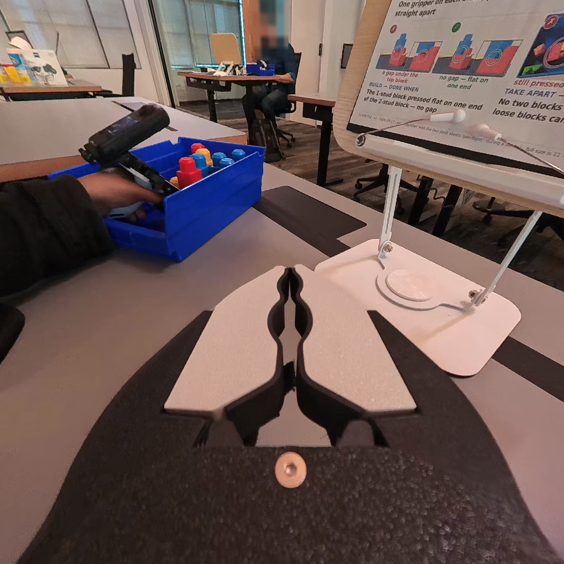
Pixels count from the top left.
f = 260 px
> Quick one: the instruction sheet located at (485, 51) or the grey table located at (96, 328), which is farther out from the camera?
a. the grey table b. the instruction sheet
a
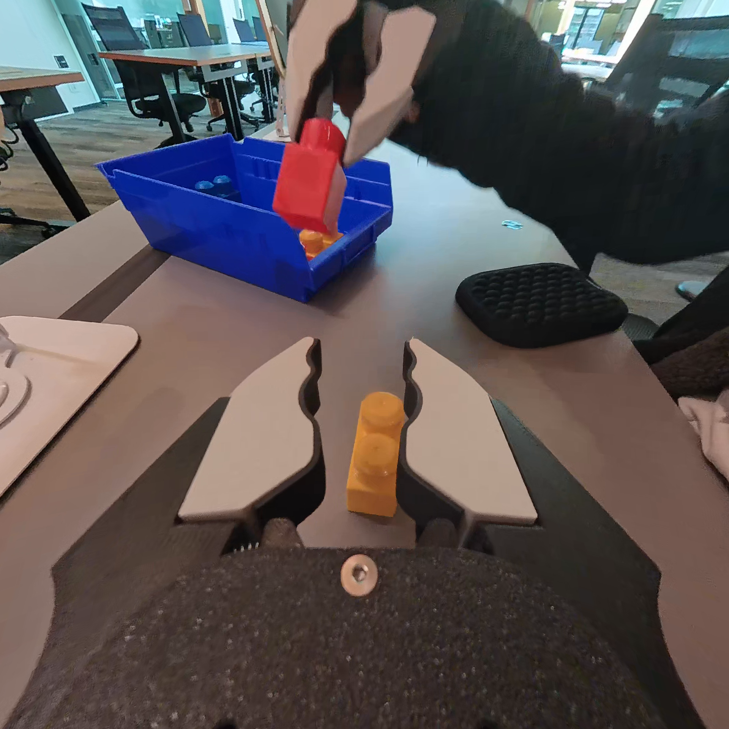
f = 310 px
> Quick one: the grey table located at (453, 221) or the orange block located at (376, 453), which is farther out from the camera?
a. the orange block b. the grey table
b
